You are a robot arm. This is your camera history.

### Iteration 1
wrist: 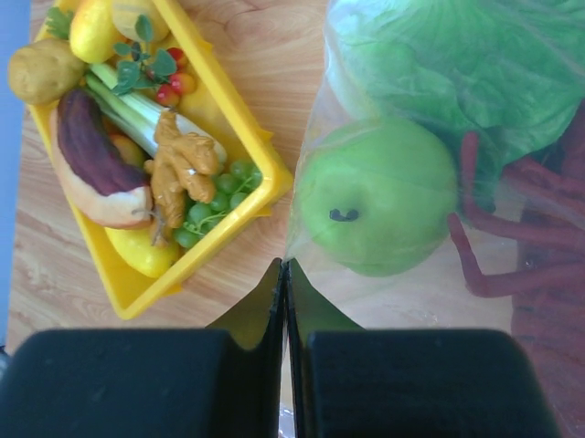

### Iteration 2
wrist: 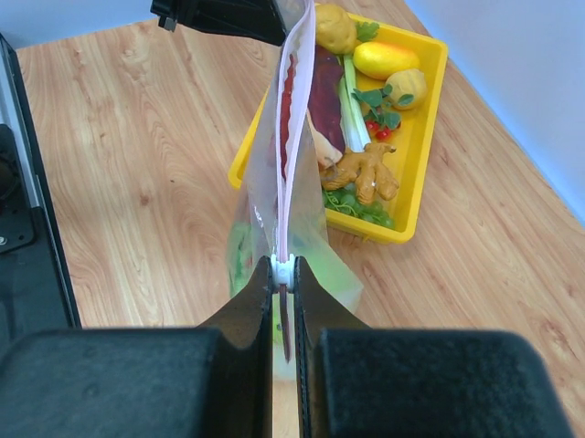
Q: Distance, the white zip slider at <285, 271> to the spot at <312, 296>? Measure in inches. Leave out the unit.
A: 1.3
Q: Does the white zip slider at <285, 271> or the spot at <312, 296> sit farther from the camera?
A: white zip slider at <285, 271>
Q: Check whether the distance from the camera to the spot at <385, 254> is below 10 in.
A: no
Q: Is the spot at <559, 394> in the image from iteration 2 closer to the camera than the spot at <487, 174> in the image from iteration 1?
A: no
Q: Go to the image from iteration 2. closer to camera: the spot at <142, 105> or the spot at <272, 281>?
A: spot at <272, 281>
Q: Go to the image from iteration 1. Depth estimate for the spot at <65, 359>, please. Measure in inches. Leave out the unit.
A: 1.3
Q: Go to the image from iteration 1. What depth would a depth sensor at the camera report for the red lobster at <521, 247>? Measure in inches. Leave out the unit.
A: 9.7
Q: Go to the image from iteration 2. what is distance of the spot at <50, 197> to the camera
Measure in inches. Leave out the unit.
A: 19.1
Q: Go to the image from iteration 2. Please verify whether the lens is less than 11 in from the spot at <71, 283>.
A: no
